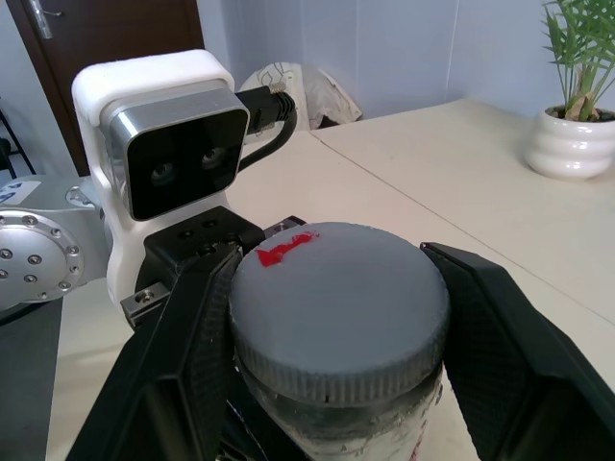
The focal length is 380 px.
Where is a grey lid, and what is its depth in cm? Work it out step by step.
Position in the image: (340, 324)
Opposite edges: (231, 314), (448, 314)
Span in the image = 448 − 231 = 217 px
Actual span ≈ 4.4 cm
Distance = focal length × actual span ÷ span in the image = 380 × 4.4 ÷ 217 = 7.7 cm
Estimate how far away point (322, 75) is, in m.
1.235
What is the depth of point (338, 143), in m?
0.631
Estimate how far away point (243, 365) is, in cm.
7.7
